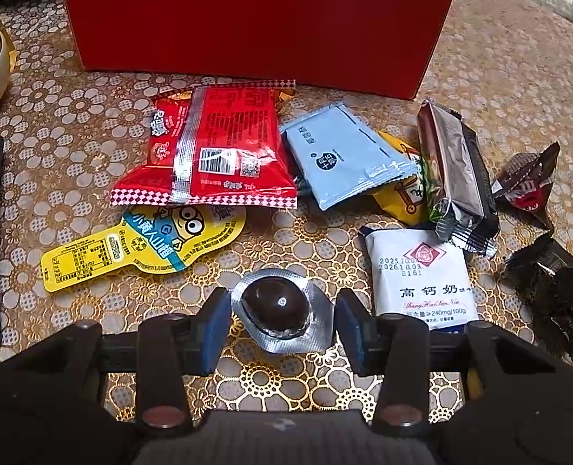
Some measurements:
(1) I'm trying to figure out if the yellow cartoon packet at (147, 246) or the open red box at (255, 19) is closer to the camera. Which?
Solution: the yellow cartoon packet
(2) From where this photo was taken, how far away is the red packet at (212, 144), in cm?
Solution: 21 centimetres
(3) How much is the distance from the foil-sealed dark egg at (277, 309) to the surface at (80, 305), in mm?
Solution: 117 millimetres
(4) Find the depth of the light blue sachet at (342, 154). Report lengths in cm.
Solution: 23 centimetres
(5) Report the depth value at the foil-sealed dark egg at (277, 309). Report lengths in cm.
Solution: 15 centimetres
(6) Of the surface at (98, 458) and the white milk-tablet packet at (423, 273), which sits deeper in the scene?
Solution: the white milk-tablet packet at (423, 273)
